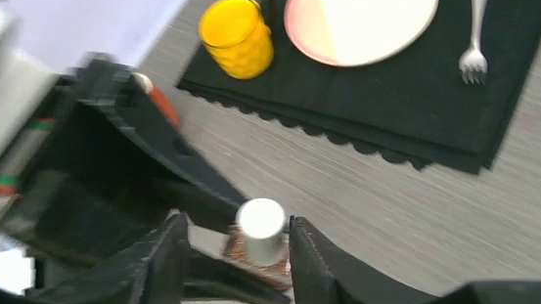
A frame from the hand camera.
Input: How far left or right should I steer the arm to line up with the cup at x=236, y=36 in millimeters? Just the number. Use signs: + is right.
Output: -10
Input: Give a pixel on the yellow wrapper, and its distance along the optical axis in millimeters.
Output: not in frame
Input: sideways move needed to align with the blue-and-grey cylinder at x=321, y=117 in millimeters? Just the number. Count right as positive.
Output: not found
